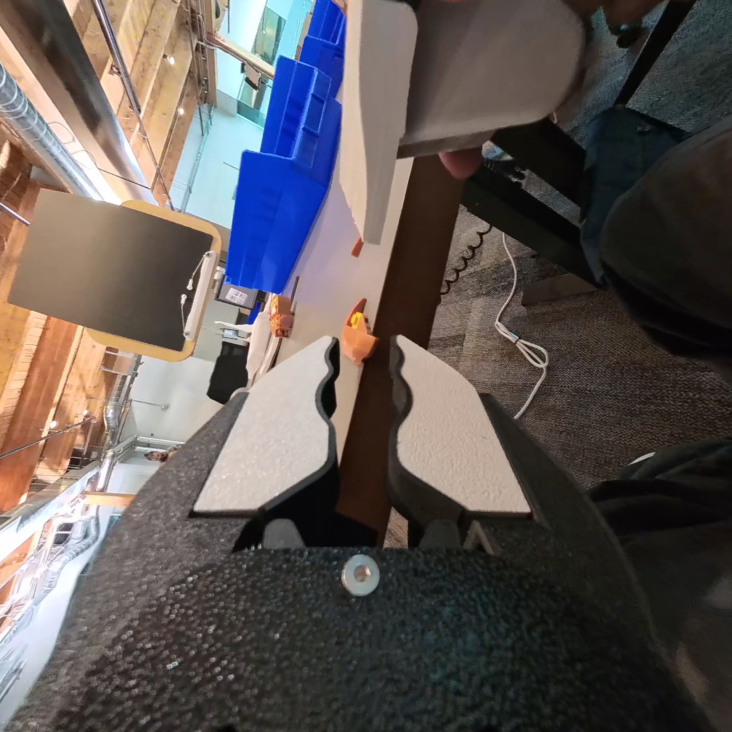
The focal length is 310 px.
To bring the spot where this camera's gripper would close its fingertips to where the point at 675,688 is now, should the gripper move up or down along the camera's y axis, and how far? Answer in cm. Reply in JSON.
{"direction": "down", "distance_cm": 5.4}

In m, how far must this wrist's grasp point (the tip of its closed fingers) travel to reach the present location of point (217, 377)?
3.23

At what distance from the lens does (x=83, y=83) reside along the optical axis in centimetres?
249.6

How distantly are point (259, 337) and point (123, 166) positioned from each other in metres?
4.75

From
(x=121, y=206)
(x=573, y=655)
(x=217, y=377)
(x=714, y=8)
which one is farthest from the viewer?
(x=217, y=377)

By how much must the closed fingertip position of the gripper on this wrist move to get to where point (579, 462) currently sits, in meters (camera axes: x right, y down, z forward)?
(0.572, 0.268, 0.678)

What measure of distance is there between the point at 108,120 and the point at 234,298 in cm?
240.6

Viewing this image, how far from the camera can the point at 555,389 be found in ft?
3.05

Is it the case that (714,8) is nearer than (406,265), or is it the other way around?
(406,265)

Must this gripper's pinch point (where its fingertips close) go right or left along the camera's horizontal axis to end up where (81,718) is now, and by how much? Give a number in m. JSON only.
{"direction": "left", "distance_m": 0.033}

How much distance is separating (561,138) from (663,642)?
0.89 m

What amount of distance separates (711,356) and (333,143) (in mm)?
496

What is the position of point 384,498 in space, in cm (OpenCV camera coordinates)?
(0.8, 6.0, 14.0)

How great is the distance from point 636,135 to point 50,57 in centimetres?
383.5

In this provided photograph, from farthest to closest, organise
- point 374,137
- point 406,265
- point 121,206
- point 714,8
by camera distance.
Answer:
point 714,8
point 121,206
point 406,265
point 374,137

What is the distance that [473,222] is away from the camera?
1.46 metres

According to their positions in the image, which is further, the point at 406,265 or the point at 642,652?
the point at 406,265

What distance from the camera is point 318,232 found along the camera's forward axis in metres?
0.37

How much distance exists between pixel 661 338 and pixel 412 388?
378 millimetres

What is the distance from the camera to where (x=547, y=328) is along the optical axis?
101.1 cm

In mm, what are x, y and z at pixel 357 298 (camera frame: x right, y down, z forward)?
(-5, -39, 177)

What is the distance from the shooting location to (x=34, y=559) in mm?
4666

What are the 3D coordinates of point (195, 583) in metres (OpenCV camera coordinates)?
(-0.027, 0.034, 0.048)

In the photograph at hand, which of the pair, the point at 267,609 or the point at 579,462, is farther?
the point at 579,462

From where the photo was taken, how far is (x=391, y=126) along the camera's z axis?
79mm

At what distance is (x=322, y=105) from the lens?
1.369 feet

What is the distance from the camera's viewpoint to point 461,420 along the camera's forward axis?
3.30 inches
